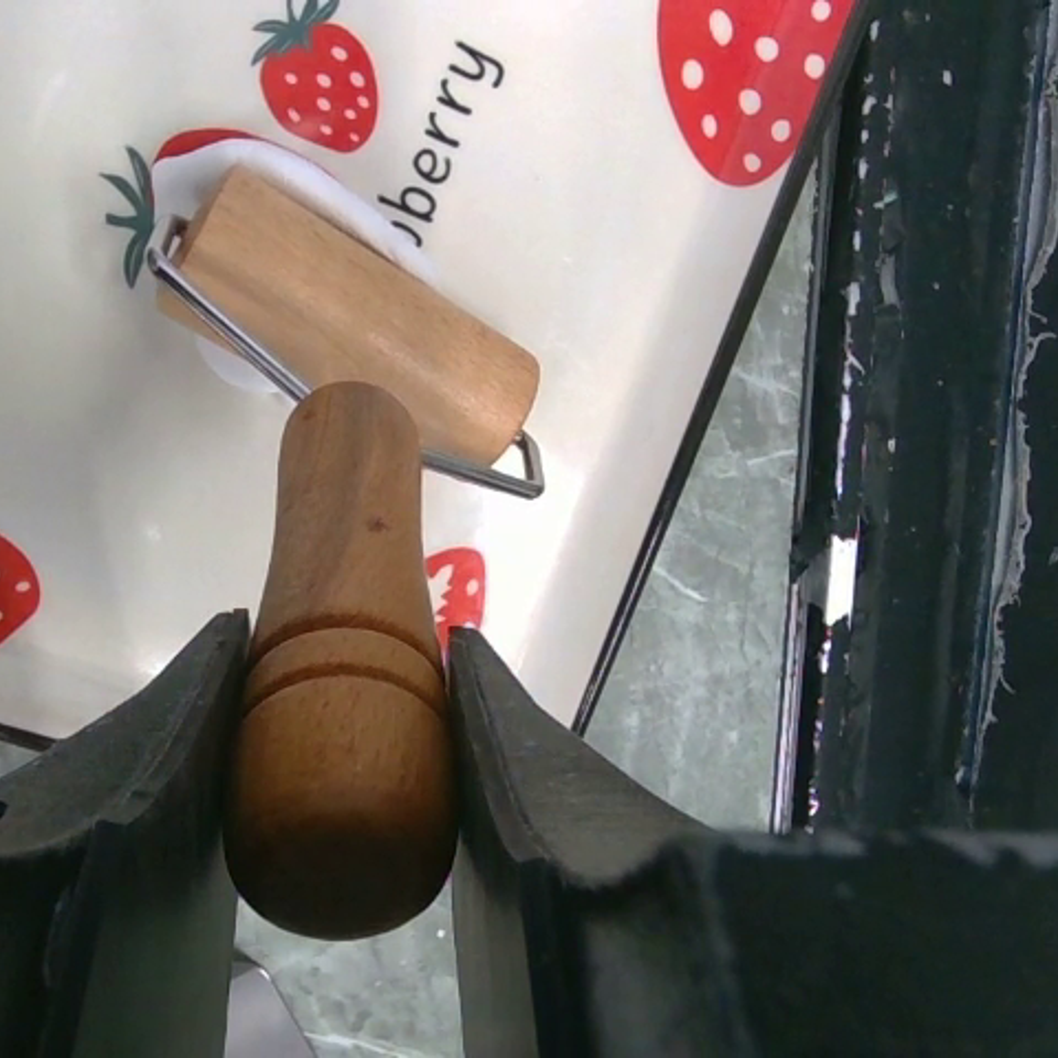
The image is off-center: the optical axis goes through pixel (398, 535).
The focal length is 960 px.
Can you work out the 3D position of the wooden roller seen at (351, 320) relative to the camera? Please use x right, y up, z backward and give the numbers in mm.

(-12, 55, -246)

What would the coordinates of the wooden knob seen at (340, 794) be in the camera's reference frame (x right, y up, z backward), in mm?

(-6, -27, -99)

